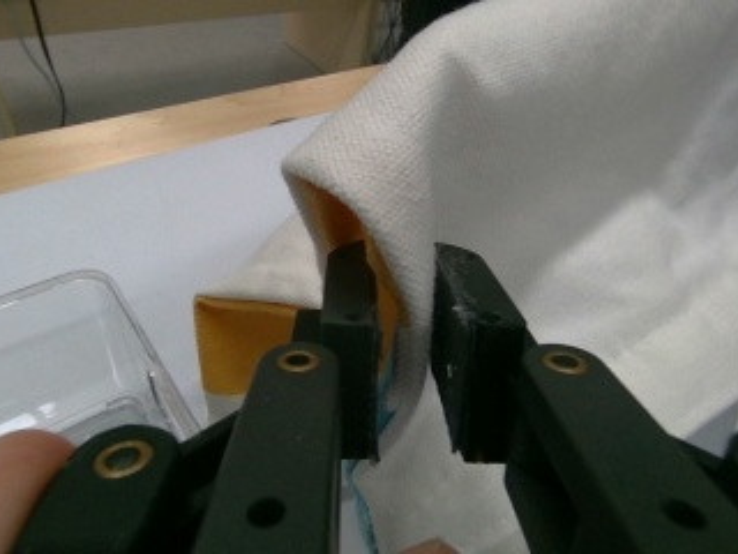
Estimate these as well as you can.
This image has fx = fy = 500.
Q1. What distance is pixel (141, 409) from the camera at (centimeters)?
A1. 21.4 cm.

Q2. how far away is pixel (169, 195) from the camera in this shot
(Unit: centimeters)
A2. 31.7 cm.

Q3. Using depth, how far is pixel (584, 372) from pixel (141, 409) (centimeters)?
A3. 19.8 cm.

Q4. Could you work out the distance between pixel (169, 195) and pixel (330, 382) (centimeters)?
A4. 28.6 cm.

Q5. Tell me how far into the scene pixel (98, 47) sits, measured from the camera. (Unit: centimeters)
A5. 194.5 cm.

